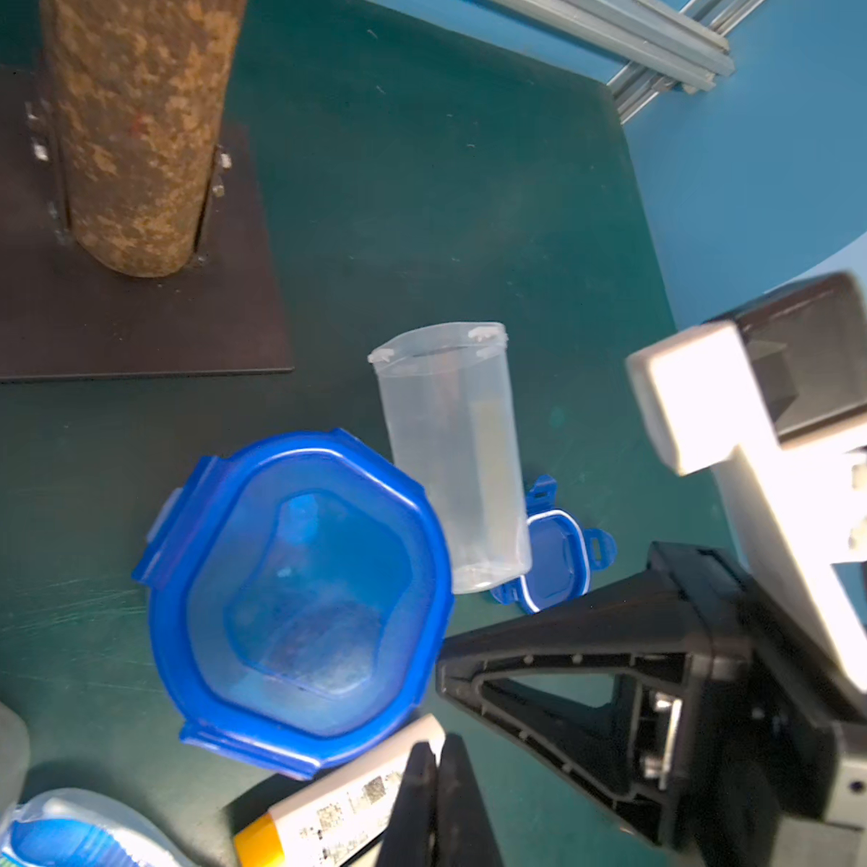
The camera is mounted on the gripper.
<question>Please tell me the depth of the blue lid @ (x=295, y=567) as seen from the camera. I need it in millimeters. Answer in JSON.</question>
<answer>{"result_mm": 131}</answer>
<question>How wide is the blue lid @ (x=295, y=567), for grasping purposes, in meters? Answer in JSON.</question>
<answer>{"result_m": 0.081}</answer>
